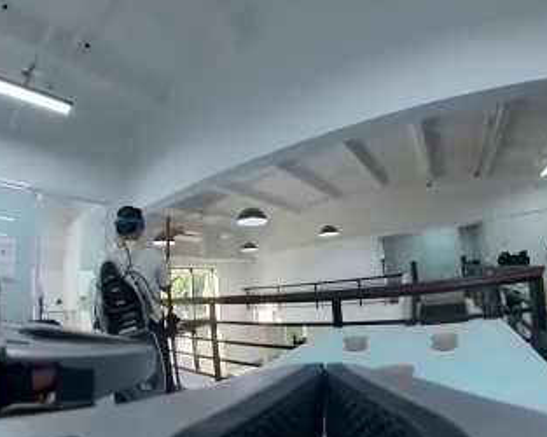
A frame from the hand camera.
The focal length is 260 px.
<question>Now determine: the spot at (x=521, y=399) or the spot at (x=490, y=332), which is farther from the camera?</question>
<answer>The spot at (x=490, y=332)</answer>
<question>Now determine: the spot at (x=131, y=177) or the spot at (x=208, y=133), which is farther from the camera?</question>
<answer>The spot at (x=131, y=177)</answer>
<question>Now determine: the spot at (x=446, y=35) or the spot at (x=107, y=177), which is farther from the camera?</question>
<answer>The spot at (x=107, y=177)</answer>
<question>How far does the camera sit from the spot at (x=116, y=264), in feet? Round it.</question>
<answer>5ft</answer>
